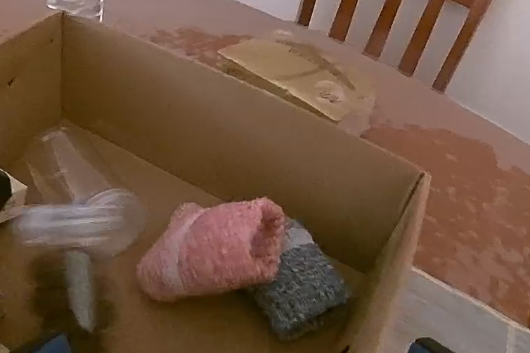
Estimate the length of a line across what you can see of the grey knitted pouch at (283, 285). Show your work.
Real size ≈ 5.3 cm
Endpoints: (258, 305), (324, 255)
Size in the image = sqrt((324 - 258)^2 + (305 - 255)^2) = 83 px
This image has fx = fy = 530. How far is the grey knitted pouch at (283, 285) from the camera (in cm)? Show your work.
Depth = focal length * real size / size in the image = 530 * 5.3 / 83 = 33.8 cm
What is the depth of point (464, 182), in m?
0.493
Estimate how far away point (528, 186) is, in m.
0.518
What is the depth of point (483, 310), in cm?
38.0
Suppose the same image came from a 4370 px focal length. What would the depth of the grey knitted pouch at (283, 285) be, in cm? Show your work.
Depth = focal length * real size / size in the image = 4370 * 5.3 / 83 = 279.0 cm
